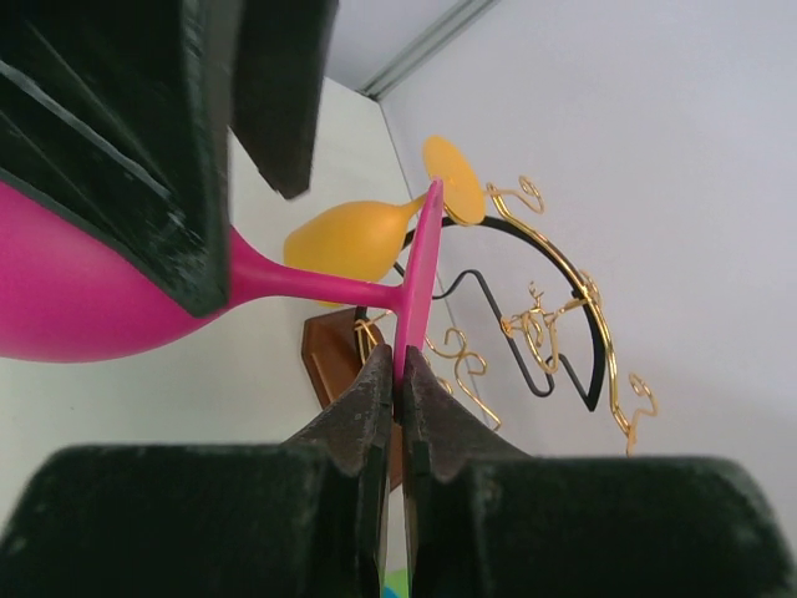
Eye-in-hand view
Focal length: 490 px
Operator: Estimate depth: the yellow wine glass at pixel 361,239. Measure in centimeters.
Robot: 39.8 cm
